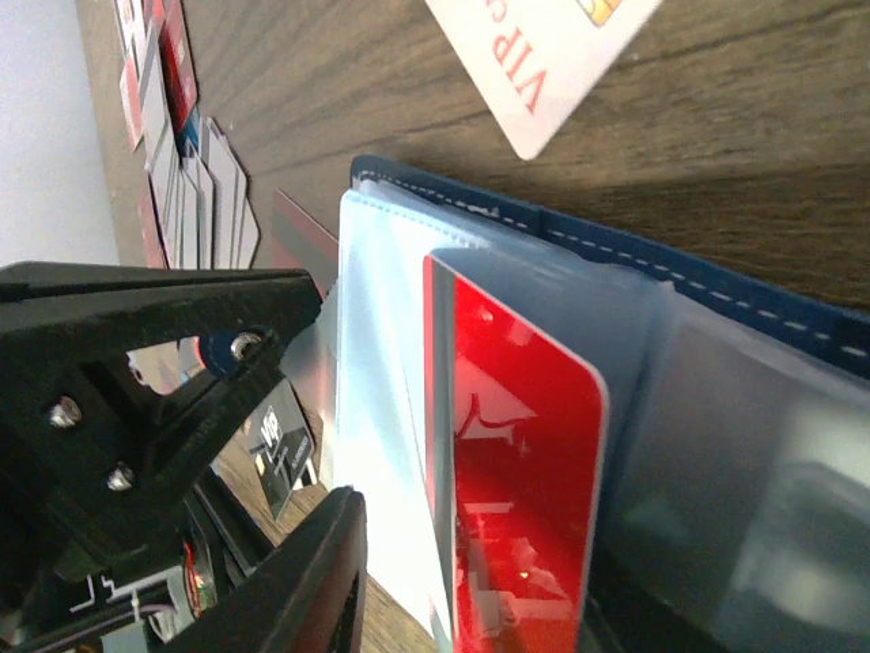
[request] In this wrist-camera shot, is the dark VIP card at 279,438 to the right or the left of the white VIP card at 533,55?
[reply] left
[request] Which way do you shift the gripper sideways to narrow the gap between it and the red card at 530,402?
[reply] right
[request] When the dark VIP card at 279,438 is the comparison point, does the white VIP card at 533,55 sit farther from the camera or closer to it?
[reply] closer
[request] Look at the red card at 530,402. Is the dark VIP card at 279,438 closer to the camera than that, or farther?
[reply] farther
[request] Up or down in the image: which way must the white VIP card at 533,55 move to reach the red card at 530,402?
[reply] down
